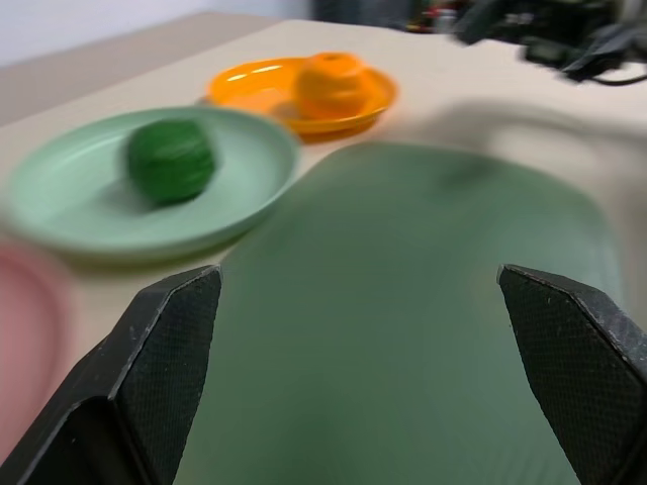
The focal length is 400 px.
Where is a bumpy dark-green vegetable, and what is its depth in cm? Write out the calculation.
Pixel: (169, 157)
Opposite edges: (127, 172), (210, 151)
Size in the image = sqrt((210 - 127)^2 + (172 - 151)^2) = 86 px
True size: about 5.3 cm
Depth = focal length * true size / size in the image = 400 * 5.3 / 86 = 24.7 cm
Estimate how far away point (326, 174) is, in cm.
30.7
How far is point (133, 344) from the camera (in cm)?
6.2
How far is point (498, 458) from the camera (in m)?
0.144
